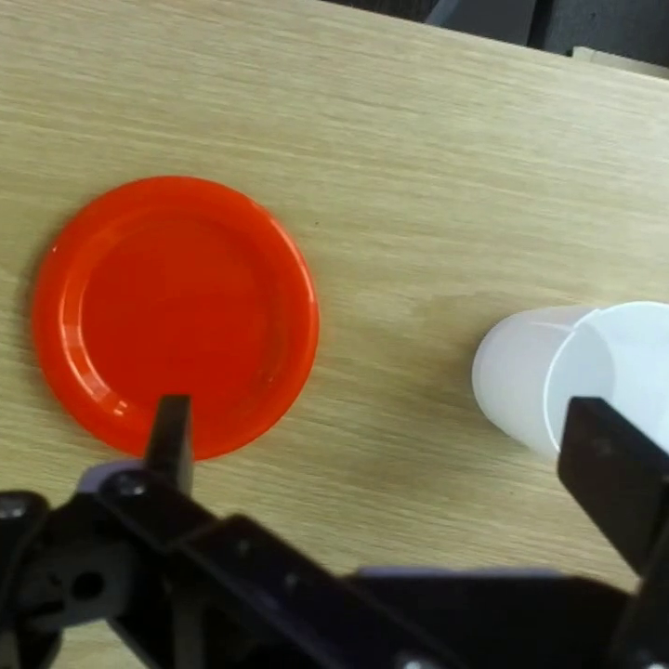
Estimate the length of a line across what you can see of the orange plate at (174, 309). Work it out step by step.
Real size ≈ 13.6 cm
Edges: (33, 310), (317, 323)
Apparent size = sqrt((317 - 33)^2 + (323 - 310)^2) = 284 px
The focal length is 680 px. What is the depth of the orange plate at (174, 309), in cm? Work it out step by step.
Distance = focal length * real size / apparent size = 680 * 13.6 / 284 = 32.6 cm
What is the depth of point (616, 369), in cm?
31.0
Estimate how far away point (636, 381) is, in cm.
29.7
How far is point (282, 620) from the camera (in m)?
0.079
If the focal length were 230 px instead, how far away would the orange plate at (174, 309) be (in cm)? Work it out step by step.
Distance = focal length * real size / apparent size = 230 * 13.6 / 284 = 11.0 cm
